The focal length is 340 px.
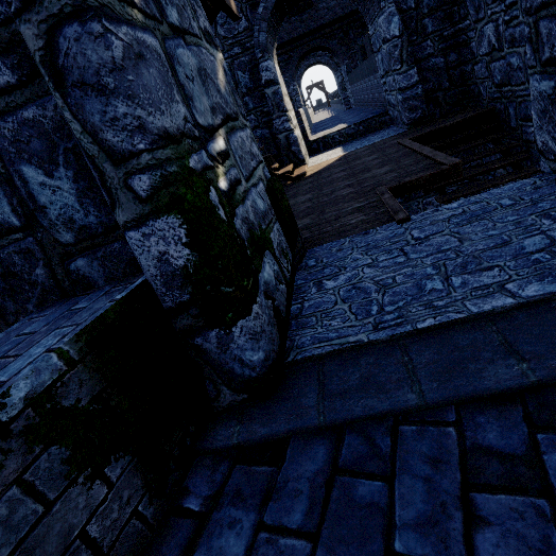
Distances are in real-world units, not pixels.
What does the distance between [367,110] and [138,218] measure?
548 inches

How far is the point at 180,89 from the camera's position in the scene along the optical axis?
6.56 feet

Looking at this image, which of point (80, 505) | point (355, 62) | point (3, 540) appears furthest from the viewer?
point (355, 62)

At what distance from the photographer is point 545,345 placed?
5.68 feet

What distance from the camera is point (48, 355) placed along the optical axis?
1532 mm

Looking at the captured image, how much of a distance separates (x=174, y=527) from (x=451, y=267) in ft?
8.00

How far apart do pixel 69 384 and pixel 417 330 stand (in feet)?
6.30

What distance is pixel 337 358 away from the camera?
227 cm

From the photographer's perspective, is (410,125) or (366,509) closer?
(366,509)

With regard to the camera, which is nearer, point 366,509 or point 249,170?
point 366,509

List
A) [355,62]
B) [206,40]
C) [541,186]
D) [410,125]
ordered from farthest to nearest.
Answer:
[355,62], [410,125], [541,186], [206,40]

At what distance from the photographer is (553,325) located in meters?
1.82

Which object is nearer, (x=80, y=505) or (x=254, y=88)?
(x=80, y=505)

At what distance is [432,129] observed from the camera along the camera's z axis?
7.21m

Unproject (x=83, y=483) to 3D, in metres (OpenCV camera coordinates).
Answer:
(-0.83, 0.88, 1.55)

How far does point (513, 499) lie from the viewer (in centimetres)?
130

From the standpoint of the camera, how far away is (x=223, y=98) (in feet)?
9.39

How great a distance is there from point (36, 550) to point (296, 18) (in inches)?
840

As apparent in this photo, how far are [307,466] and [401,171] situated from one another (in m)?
4.99

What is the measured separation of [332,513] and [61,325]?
161 cm

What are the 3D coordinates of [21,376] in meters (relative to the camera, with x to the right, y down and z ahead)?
(-1.03, 0.39, 1.44)

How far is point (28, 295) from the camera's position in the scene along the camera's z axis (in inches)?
92.8

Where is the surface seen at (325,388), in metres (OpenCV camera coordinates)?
(0.29, 0.67, 2.09)
